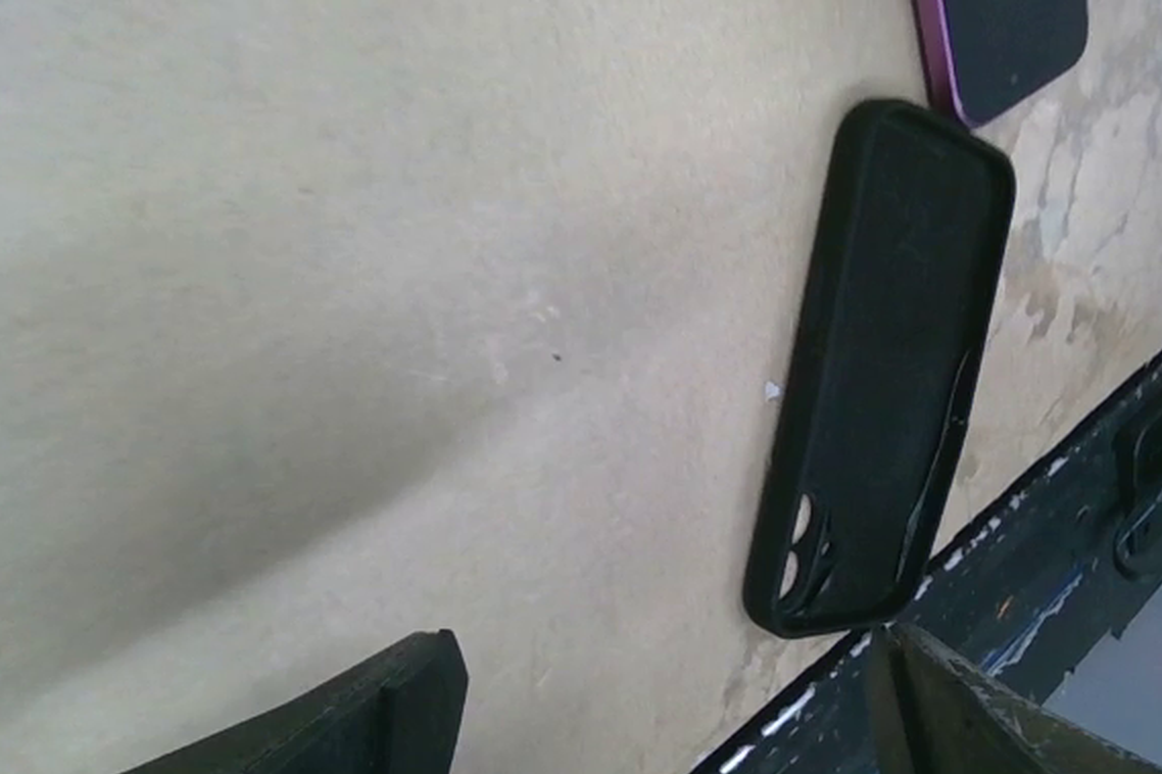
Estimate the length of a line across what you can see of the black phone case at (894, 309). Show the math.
Actual size ~ 15.4 cm
Endpoints: (827, 632), (936, 115)
Size in the image = sqrt((936 - 827)**2 + (632 - 115)**2) = 528 px
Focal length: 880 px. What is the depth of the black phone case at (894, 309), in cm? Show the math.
Distance = focal length * actual size / size in the image = 880 * 15.4 / 528 = 25.7 cm
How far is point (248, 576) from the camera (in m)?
0.163
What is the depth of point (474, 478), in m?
0.188
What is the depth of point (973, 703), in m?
0.104
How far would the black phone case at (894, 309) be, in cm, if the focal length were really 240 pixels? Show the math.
Distance = focal length * actual size / size in the image = 240 * 15.4 / 528 = 7.0 cm
